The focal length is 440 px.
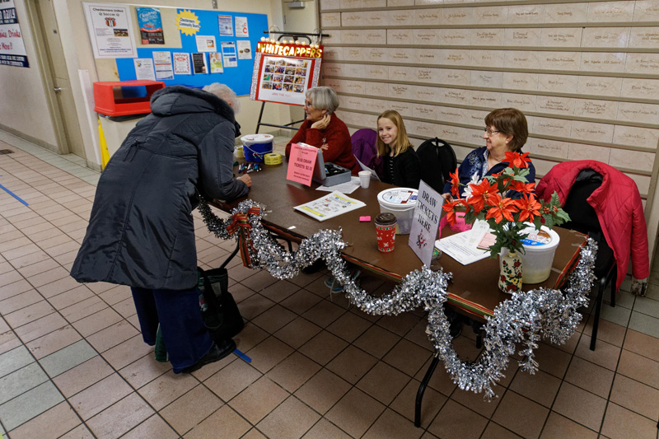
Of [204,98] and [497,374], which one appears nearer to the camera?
[497,374]

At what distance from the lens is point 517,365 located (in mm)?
2535

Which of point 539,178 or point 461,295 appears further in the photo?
point 539,178

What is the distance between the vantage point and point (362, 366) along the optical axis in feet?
8.41

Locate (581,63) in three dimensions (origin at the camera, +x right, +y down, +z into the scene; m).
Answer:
(1.73, -1.07, 3.04)

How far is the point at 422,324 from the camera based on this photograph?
9.61ft

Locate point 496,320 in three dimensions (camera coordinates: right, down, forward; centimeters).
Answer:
(59, 36, 156)

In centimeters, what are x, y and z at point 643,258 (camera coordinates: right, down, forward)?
(195, 24, 276)

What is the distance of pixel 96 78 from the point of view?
5.80 metres

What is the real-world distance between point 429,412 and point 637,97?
94.6 inches

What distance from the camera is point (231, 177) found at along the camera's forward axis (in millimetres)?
2490

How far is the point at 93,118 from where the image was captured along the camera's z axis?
600 cm

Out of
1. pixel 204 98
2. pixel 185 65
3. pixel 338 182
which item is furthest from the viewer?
pixel 185 65

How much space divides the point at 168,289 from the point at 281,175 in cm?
119

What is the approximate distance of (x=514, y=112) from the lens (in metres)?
2.64

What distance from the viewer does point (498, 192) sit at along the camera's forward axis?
1635mm

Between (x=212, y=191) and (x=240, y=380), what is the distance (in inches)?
42.3

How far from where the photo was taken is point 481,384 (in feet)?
5.80

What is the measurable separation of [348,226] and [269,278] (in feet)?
4.88

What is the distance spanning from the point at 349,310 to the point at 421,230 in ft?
4.53

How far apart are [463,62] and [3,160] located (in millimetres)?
7163

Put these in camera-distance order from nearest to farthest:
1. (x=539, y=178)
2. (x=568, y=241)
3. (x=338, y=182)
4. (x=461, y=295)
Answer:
(x=461, y=295) < (x=568, y=241) < (x=338, y=182) < (x=539, y=178)

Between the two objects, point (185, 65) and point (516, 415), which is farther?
point (185, 65)
